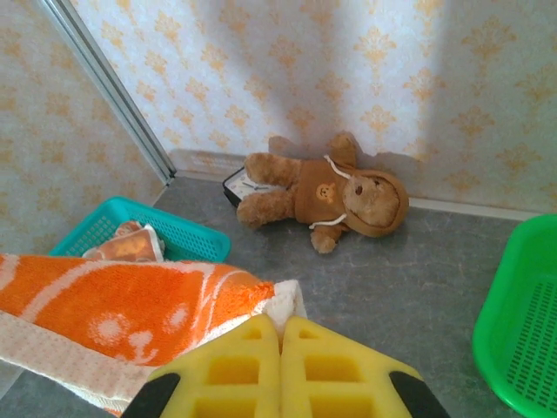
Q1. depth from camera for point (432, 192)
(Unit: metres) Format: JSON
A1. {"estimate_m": 0.641}

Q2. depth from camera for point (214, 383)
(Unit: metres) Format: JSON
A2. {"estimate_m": 0.068}

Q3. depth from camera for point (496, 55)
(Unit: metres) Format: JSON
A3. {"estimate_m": 0.432}

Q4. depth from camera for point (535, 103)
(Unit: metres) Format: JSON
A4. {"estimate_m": 0.456}

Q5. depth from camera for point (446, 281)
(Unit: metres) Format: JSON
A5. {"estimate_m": 0.523}

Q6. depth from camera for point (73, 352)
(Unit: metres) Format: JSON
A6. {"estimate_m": 0.143}

